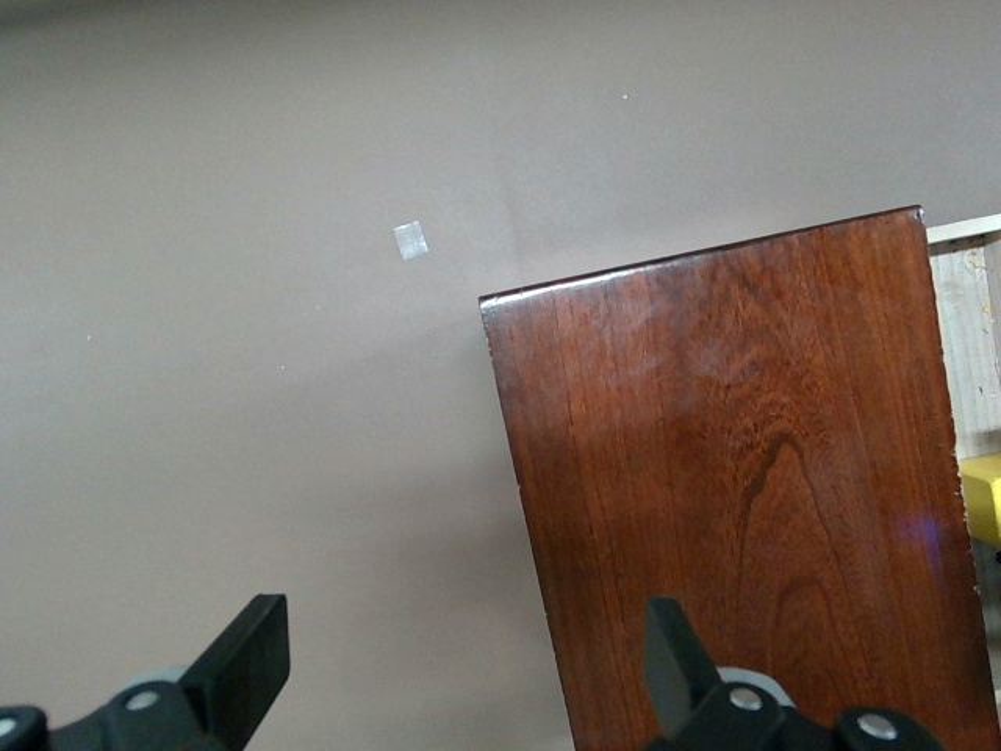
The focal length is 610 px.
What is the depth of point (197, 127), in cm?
54.2
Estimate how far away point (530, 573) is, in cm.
57.2
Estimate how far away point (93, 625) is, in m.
0.583
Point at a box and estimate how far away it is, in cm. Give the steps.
Location: (753, 485)
Endpoints: (535, 559), (959, 476)
Apparent span = √((959 - 535)² + (559 - 476)²) = 432 px
Physical span ≈ 25.2 cm
Distance from the camera = focal length · physical span / apparent span = 610 · 25.2 / 432 = 35.6 cm
